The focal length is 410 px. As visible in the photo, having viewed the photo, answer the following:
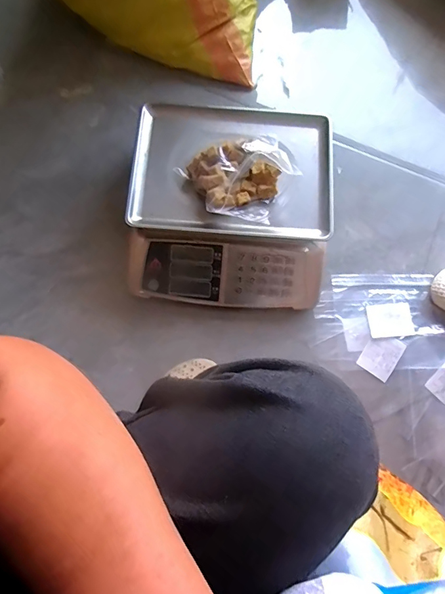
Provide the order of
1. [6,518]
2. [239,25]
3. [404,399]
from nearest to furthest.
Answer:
[6,518], [404,399], [239,25]

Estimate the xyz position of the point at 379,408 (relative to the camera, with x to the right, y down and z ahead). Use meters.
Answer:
(0.273, 0.193, 0.706)

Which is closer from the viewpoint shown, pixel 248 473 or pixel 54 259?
pixel 248 473

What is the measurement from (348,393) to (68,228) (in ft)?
2.036

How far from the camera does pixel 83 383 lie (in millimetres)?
246

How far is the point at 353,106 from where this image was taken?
0.864 m

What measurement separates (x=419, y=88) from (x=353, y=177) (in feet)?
0.921

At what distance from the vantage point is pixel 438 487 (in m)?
0.669

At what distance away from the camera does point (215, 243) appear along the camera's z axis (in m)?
0.687

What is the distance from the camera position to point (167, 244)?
69.2 centimetres

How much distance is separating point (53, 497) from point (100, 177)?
698 mm

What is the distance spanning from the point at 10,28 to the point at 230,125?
1.849 ft

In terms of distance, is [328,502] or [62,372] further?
[328,502]

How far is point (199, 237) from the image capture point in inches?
26.92

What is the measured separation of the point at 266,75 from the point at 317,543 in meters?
0.889

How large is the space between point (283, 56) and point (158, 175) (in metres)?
0.451

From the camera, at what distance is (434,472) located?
2.214 ft

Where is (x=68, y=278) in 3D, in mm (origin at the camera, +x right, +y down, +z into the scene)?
(-280, -33, 739)

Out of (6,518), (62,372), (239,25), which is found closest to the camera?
(6,518)

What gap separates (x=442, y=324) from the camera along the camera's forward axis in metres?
0.744

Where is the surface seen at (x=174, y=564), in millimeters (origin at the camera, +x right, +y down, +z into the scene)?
(-24, 133, 202)

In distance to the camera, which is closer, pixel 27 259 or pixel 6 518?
pixel 6 518

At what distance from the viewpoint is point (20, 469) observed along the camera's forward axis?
19.8 cm
